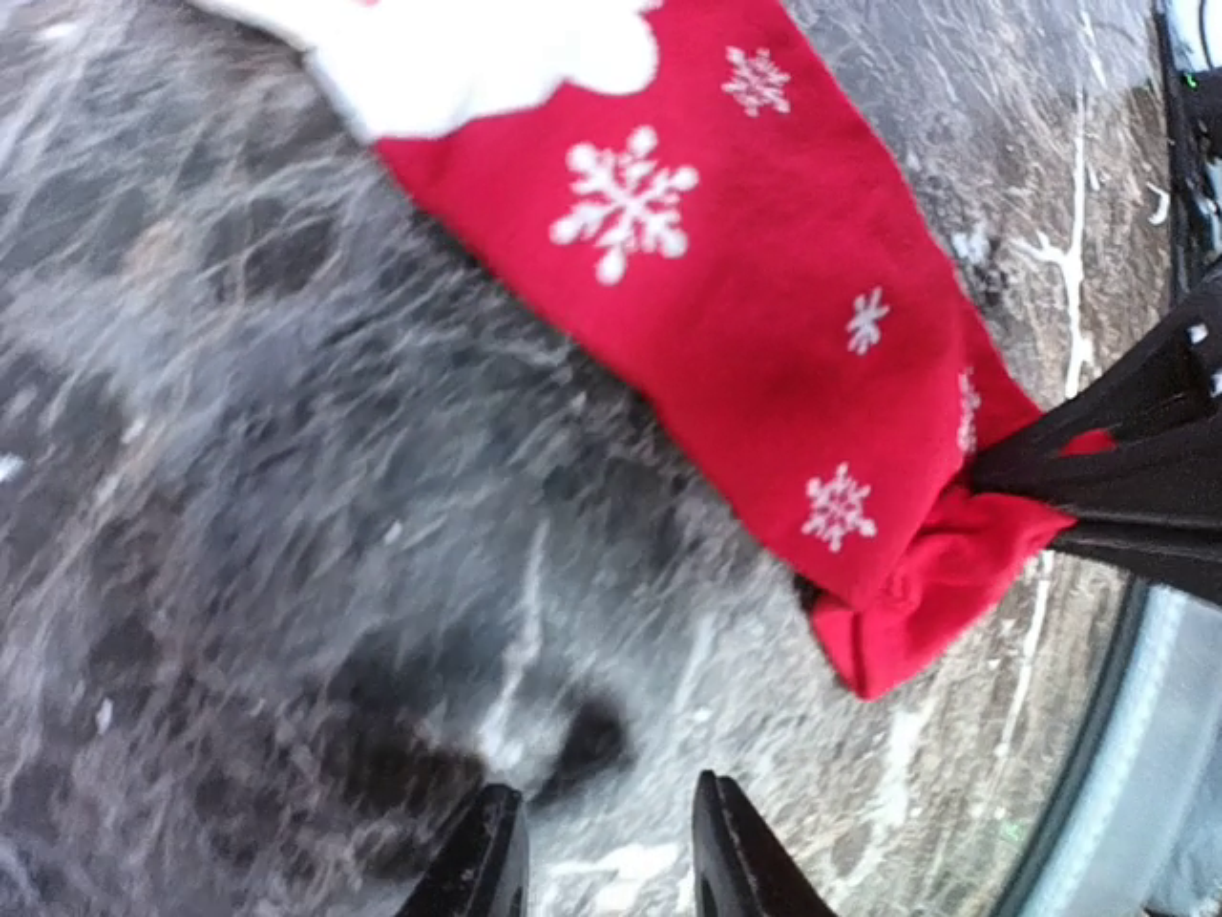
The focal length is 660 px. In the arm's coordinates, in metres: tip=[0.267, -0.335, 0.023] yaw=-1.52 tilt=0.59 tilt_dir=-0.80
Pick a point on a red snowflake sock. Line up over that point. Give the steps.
Red snowflake sock: at (663, 172)
Where the gripper would land: (582, 781)
Offset right in the picture: about 0.011 m
Offset up in the picture: about 0.098 m
Picture right, in the arm's axes = (cos(yaw), sin(yaw)) = (cos(-1.52), sin(-1.52)) = (0.051, -0.999)
Picture up, in the arm's axes = (-sin(yaw), cos(yaw)) = (0.999, 0.051)
Move = offset right * picture right + offset up * picture up = 0.011 * (0.051, -0.999) + 0.098 * (0.999, 0.051) = (0.098, -0.006) m
Goal = tip + move = (0.267, -0.335) + (0.098, -0.006) = (0.365, -0.341) m
Length of the move = sqrt(0.098^2 + (-0.006)^2) = 0.098 m
Lined up to begin with (within 0.02 m)? 0.098 >= 0.02, so no
